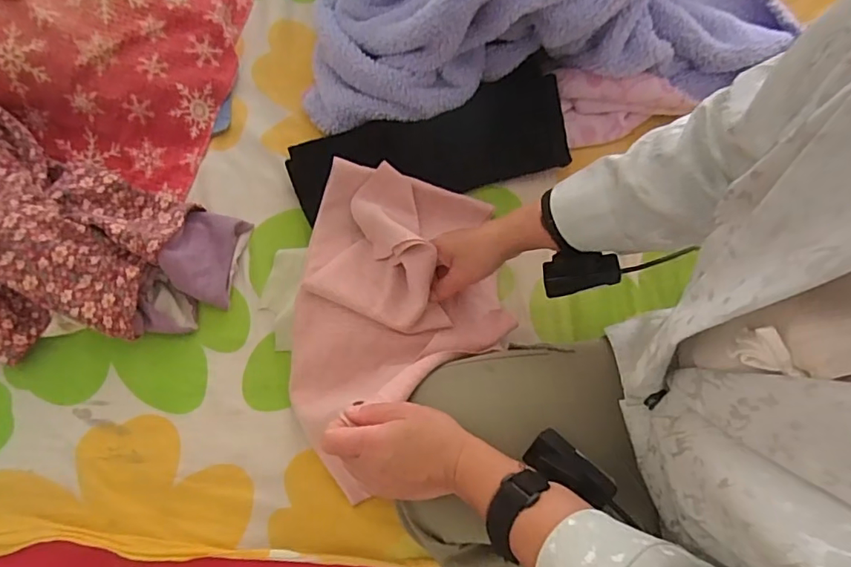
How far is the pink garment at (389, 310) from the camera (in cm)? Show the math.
Opposite edges: (447, 191), (352, 502)
Actual size ≈ 35.1 cm
Apparent size = √((447 − 352)² + (502 − 191)²) = 325 px
Focal length ≈ 520 px
Depth = focal length × actual size ÷ apparent size = 520 × 35.1 ÷ 325 = 56.2 cm
